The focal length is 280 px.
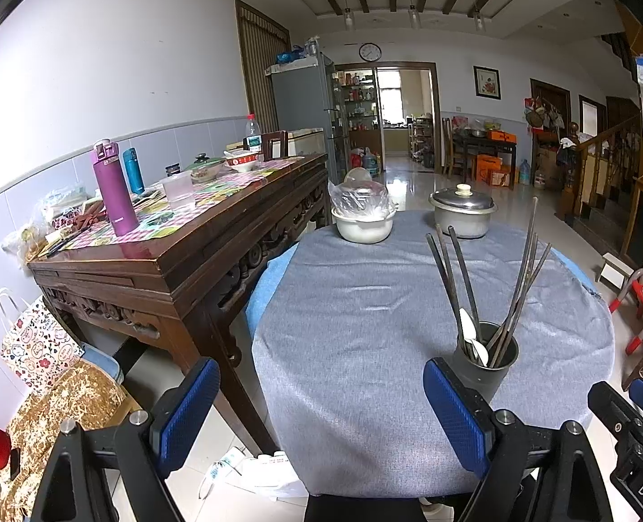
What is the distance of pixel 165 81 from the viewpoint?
1.307 meters

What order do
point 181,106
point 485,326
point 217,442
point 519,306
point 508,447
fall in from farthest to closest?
1. point 181,106
2. point 217,442
3. point 485,326
4. point 519,306
5. point 508,447

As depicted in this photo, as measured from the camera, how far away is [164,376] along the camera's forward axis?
1.143 metres

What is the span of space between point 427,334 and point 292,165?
69.7cm

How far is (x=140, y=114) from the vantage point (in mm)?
1189

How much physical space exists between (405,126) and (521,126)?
87.26 inches

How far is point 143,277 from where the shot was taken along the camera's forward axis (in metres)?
0.376

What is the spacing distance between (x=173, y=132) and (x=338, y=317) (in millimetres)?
1703

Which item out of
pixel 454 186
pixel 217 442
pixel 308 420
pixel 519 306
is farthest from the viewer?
pixel 454 186

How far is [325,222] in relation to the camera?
1213mm

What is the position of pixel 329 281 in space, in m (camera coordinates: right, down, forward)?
(0.017, 0.045, 0.603)

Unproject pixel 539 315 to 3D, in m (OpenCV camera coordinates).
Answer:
(0.435, 0.097, 0.417)

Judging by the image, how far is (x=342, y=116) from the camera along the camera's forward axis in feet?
12.251

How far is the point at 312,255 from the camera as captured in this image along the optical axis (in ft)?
2.356

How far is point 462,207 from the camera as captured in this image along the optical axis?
687 millimetres

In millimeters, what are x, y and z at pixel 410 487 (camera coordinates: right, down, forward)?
(108, 264, 233)

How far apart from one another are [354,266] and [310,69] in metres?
2.914

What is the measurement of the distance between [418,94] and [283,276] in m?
4.997

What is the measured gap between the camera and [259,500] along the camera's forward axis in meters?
0.620

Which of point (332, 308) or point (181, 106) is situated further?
point (181, 106)

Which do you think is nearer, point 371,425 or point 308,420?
point 371,425

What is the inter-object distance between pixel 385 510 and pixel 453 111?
511.7 centimetres

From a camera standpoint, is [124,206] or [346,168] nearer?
[124,206]
